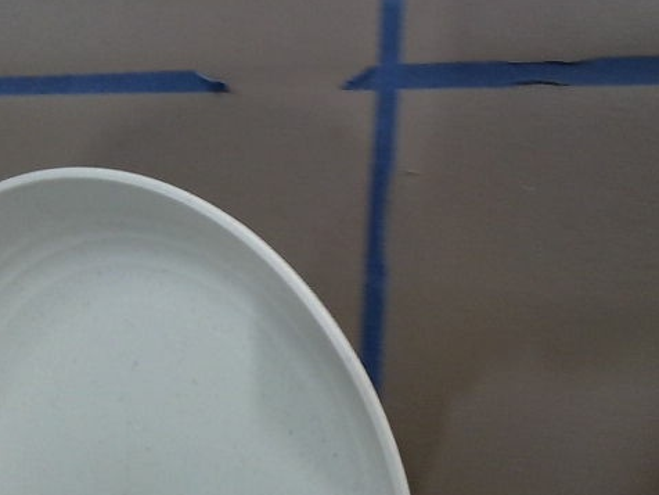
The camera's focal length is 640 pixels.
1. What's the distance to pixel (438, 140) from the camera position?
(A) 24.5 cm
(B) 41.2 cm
A
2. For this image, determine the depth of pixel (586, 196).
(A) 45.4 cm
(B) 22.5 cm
B
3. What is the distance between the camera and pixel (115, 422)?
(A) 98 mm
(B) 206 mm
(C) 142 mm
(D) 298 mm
B
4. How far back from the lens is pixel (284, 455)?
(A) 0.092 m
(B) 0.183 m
B
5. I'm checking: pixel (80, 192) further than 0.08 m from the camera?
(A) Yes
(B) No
A
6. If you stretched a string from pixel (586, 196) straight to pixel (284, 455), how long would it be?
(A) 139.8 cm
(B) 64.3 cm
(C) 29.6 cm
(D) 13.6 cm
D
